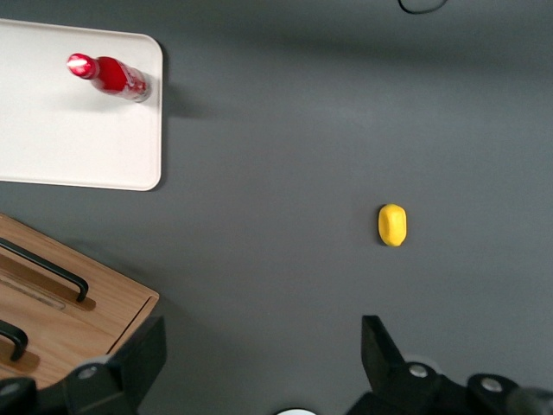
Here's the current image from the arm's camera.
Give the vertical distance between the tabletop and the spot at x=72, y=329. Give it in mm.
191
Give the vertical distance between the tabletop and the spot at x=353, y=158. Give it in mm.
0
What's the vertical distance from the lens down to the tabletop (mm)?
623
